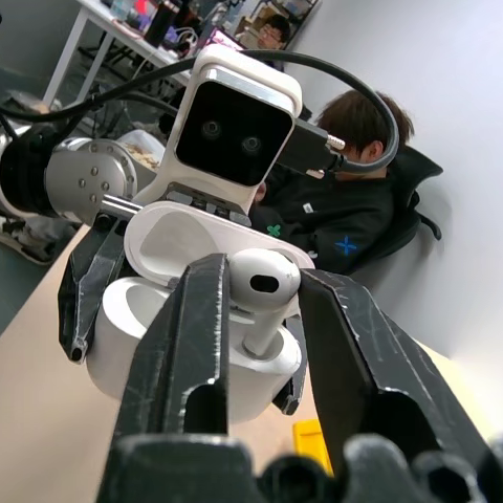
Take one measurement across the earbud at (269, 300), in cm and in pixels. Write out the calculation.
Physical size ≈ 1.5 cm
Endpoints: (236, 303), (293, 299)
Apparent size = √((293 − 236)² + (303 − 299)²) = 57 px
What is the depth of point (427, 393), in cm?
6.0
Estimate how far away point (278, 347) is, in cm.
11.3
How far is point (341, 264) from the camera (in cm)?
108.7
